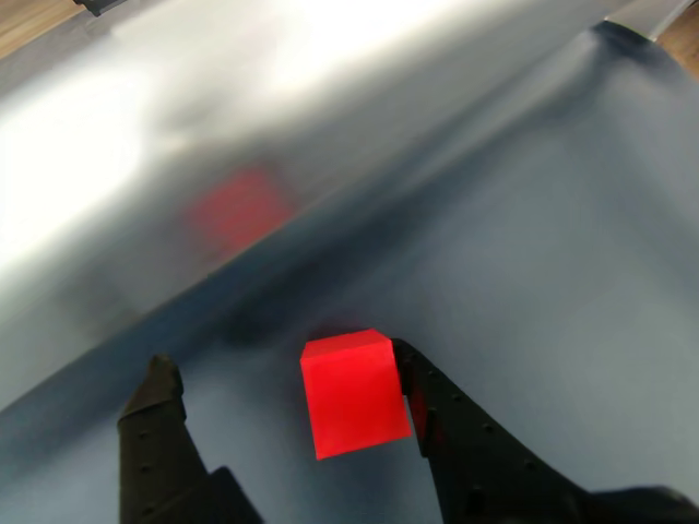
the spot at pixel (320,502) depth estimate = 13.3 centimeters.
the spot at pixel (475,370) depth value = 14.2 centimeters.
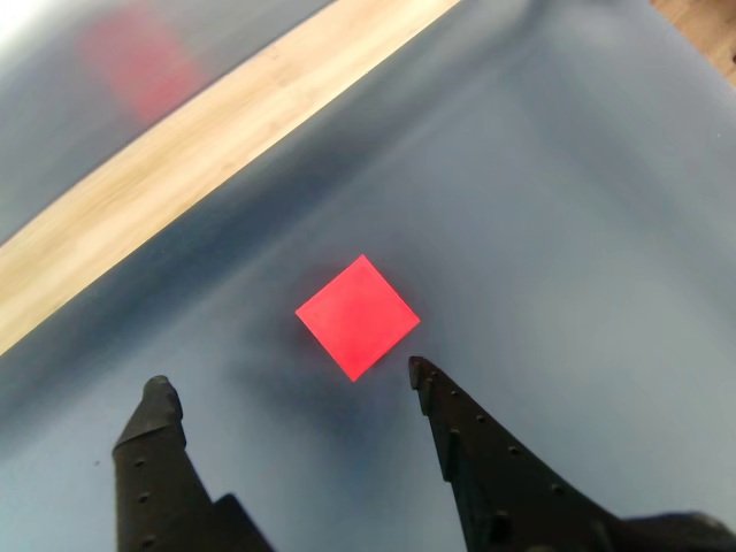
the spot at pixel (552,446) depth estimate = 13.7 centimeters.
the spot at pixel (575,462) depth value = 13.6 centimeters.
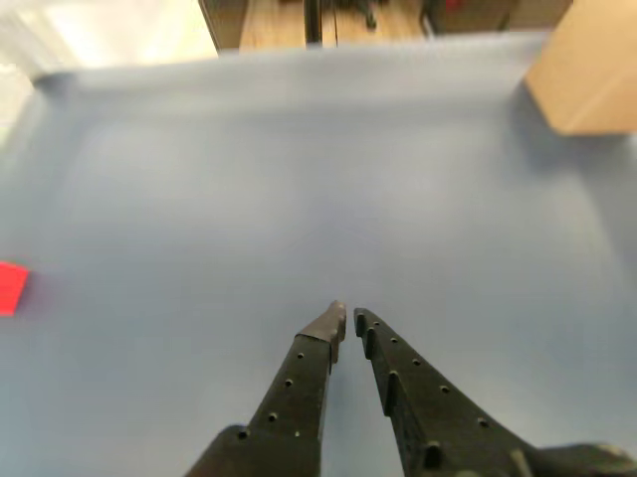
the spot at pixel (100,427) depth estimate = 16.1 centimeters.
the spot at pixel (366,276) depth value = 18.6 centimeters.
